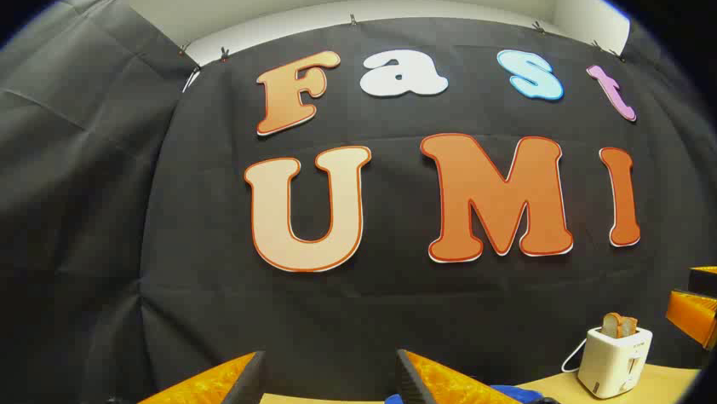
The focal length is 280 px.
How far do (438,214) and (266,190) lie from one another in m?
0.407

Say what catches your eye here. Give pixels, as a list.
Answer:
- white toaster [614, 361]

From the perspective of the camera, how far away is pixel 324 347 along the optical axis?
1.747 ft

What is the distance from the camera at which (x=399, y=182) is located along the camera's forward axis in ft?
1.975

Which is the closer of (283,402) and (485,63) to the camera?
(283,402)

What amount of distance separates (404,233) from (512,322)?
1.121 feet

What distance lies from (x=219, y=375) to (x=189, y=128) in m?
0.832

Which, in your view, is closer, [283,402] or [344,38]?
[283,402]

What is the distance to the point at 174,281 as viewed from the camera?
0.554 m

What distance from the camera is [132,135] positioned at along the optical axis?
0.551m

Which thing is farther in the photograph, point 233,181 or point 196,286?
point 233,181

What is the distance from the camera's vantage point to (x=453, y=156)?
0.589 m

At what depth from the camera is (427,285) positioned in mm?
540

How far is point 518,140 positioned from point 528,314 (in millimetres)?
466

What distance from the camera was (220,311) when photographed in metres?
0.551

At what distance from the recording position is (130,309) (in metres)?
0.459

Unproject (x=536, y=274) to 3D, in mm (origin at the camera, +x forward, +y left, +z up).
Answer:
(494, -403, -160)

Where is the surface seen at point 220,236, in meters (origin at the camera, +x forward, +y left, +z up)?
(0.606, 0.338, -0.089)
